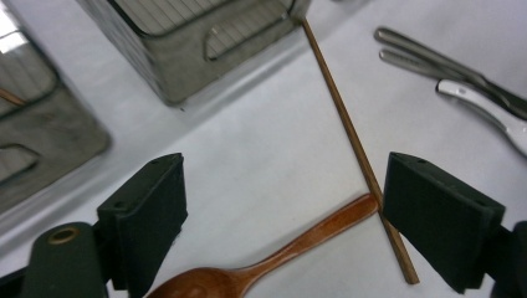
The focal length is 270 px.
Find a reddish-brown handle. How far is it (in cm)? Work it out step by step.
Location: (363, 207)
Edges: (243, 279), (375, 200)
Size in the image = sqrt((375 - 243)^2 + (279 - 200)^2) = 154 px
True size ≈ 11.0 cm
Depth = focal length * true size / size in the image = 270 * 11.0 / 154 = 19.3 cm
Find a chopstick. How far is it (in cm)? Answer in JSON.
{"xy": [403, 253], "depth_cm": 19.4}
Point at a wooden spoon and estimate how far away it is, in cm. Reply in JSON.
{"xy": [201, 282], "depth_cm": 15.7}
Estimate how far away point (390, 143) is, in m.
0.228
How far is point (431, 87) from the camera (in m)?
0.256
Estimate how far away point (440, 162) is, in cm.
23.0
